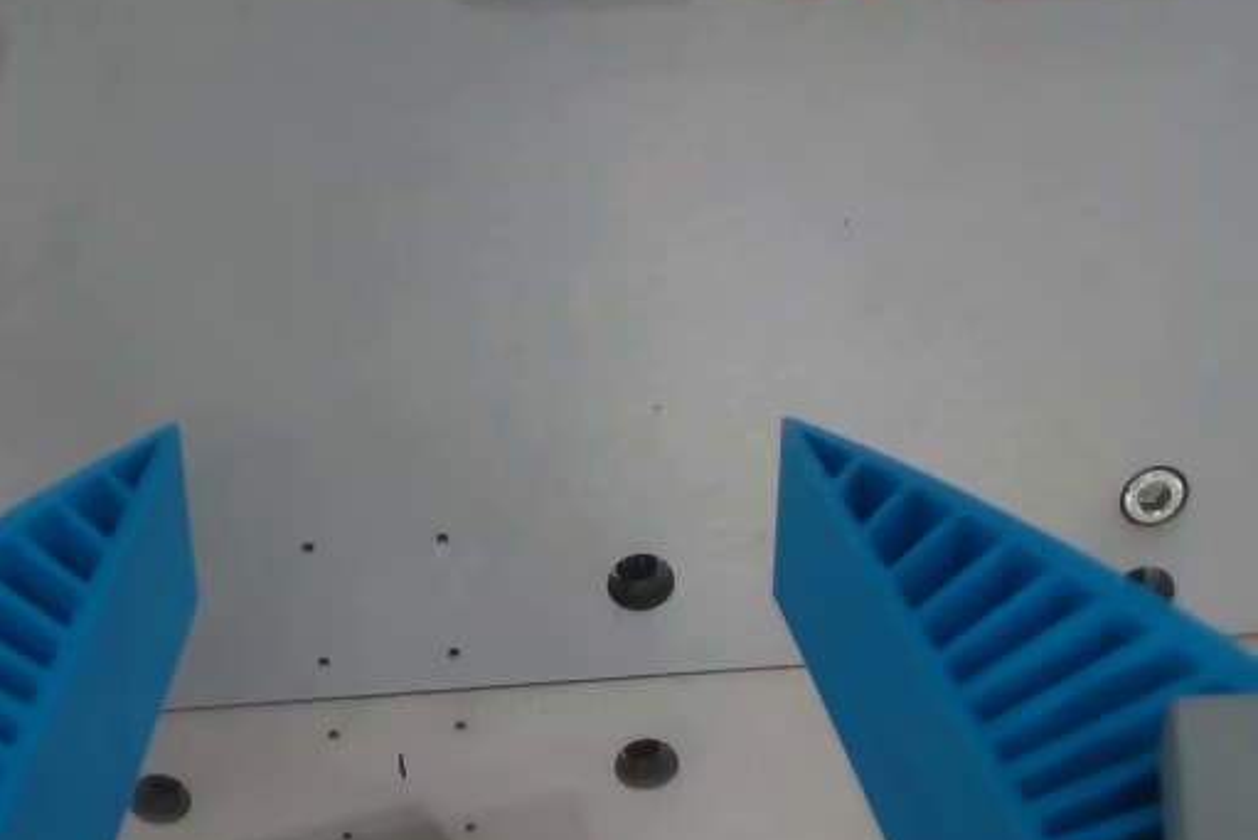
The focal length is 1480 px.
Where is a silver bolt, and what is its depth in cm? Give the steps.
Pixel: (1155, 493)
Opposite edges: (1121, 496), (1187, 496)
Size in the image = 1187 - 1121 = 66 px
Real size ~ 1.7 cm
Depth = focal length * real size / size in the image = 1480 * 1.7 / 66 = 38.1 cm
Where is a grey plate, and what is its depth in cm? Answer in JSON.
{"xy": [390, 218], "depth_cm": 35.5}
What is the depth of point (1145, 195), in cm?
35.7
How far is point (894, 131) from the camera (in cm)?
34.9
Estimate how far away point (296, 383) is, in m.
0.374
